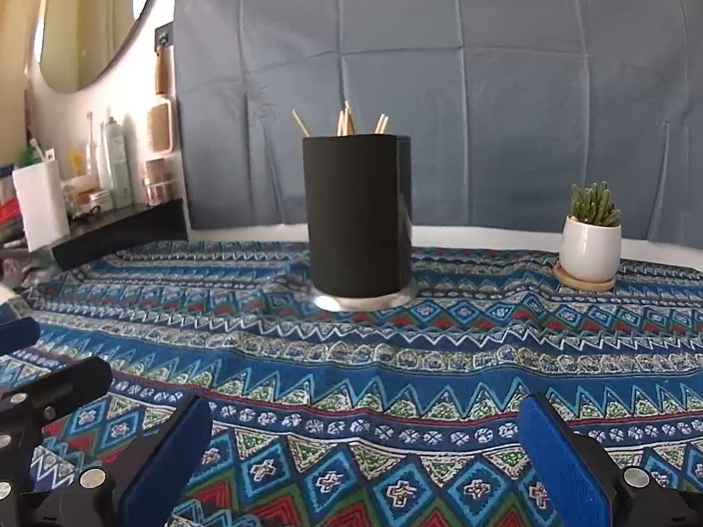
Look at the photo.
(1) At what distance from the camera does the patterned cloth appear? I need it in centimeters. A rough figure will do.
Solution: 15 centimeters.
(2) Width of the black holder at (358, 179) please. I need it in centimeters. A rough figure will do.
Solution: Something like 10 centimeters.
(3) If I'm looking through this camera, how far away is the black holder at (358, 179)? I need it in centimeters. A rough figure will do.
Solution: 32 centimeters from the camera.
